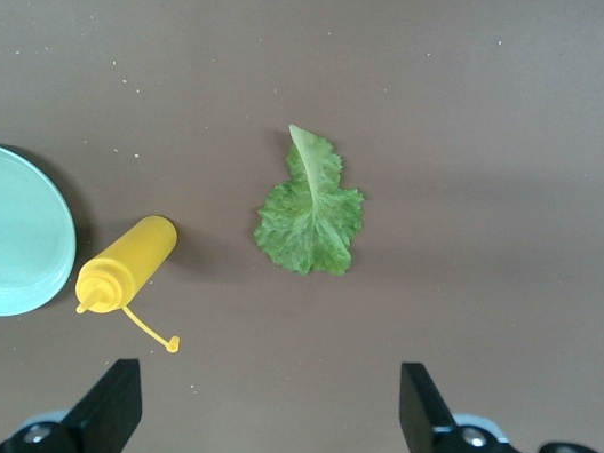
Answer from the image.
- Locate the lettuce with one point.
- (x=310, y=215)
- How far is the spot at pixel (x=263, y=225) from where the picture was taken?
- Approximately 48.5 cm
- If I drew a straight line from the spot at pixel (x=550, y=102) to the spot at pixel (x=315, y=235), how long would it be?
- Approximately 28.6 cm
